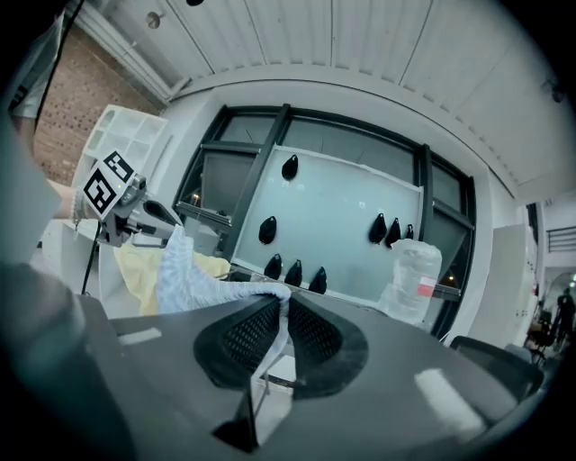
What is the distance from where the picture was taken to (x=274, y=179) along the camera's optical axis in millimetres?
1261

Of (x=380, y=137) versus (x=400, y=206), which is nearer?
(x=400, y=206)

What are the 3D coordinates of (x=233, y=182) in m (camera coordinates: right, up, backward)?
(-0.589, 0.502, -1.443)

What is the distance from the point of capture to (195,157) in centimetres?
134.8

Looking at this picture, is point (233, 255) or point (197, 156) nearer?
point (233, 255)

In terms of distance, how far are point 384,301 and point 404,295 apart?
122 millimetres

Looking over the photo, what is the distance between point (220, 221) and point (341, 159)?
1293 mm

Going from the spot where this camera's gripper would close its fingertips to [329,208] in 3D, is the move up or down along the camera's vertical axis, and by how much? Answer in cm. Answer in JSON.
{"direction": "up", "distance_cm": 21.4}

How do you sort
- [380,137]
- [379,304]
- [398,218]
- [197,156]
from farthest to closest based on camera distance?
[197,156] > [380,137] > [398,218] > [379,304]

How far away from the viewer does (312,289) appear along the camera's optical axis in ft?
3.47

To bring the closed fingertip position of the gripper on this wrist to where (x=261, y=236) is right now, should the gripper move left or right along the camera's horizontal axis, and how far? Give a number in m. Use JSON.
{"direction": "left", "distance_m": 0.208}

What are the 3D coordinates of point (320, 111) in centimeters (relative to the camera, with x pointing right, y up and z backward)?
(38.4, 127.2, -121.3)

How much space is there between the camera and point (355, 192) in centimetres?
113.3

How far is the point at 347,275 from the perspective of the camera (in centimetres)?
106.5

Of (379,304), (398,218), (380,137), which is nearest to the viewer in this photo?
(379,304)

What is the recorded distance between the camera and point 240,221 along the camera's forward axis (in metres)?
1.15

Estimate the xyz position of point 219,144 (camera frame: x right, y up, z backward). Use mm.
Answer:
(-744, 919, -1301)

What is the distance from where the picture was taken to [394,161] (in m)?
1.16

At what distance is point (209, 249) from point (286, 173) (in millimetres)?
1216

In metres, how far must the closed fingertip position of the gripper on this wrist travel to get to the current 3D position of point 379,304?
0.85

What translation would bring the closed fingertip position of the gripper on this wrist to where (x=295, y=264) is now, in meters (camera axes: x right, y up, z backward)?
(0.088, -0.258, -1.004)

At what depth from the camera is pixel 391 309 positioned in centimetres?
54.1

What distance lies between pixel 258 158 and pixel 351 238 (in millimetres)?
1106

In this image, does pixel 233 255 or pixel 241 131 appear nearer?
pixel 233 255

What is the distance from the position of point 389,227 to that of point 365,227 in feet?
0.76

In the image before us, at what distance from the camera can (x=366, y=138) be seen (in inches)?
48.30

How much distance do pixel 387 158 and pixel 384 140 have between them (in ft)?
0.78
